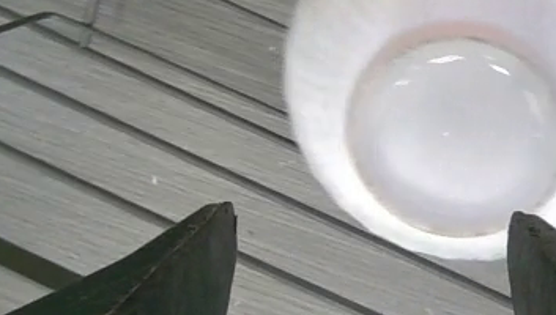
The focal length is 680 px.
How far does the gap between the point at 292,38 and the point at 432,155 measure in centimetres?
6.4

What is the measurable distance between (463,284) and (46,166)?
7.67 inches

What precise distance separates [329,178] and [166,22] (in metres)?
0.111

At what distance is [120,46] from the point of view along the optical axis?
0.948 ft

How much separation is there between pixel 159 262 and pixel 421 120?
79mm

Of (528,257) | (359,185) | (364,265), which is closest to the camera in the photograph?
(528,257)

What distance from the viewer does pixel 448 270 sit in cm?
28.3

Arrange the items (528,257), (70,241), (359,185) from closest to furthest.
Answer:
1. (528,257)
2. (359,185)
3. (70,241)

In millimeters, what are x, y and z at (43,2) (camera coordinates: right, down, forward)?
(-94, -63, 292)

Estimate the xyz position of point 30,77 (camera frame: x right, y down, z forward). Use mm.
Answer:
(-104, -34, 310)

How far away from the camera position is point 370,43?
0.573ft

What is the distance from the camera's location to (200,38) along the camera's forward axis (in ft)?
0.904

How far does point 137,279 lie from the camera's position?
10.5 cm

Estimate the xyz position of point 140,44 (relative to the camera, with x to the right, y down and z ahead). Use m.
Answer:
(-0.054, -0.046, 0.285)

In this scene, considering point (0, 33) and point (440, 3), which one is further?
point (0, 33)

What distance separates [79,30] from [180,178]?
0.242 ft

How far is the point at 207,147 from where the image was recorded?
29.6cm

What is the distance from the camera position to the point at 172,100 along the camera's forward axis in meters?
0.292

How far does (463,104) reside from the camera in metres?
0.158

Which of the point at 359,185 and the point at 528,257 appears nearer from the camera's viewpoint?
the point at 528,257

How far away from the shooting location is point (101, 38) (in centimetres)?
28.9

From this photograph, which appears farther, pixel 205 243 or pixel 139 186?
pixel 139 186

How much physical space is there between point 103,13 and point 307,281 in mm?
143
